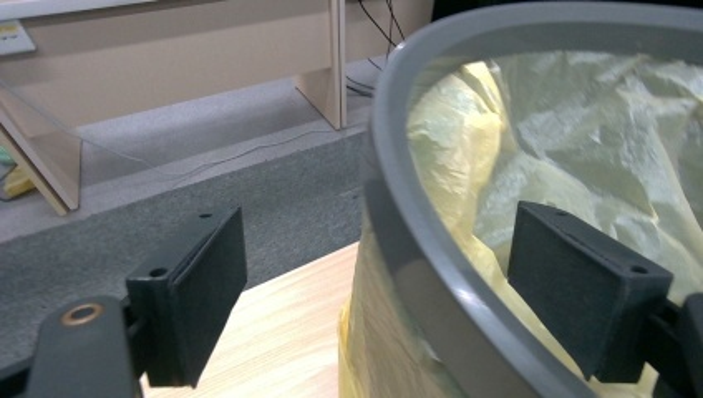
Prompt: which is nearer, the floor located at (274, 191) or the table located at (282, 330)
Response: Should be the table.

